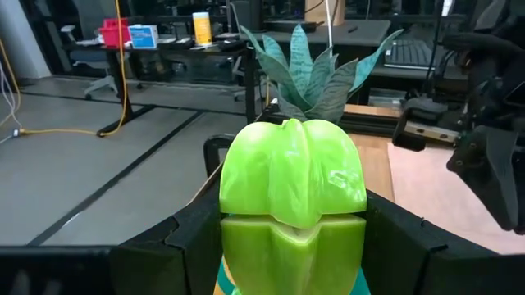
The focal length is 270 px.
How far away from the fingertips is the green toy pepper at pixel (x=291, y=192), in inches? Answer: 1.2 in
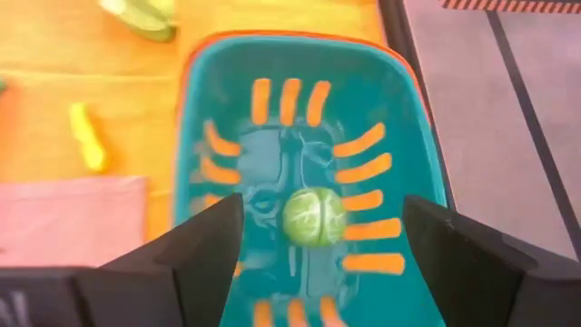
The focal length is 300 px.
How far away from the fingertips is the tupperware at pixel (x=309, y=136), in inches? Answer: 7.0 in
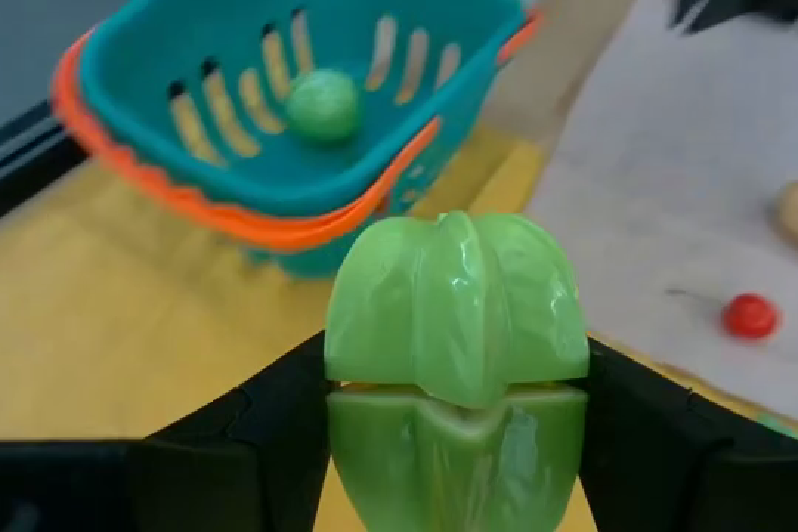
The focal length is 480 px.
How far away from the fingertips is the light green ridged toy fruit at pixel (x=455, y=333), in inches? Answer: 1.1 in
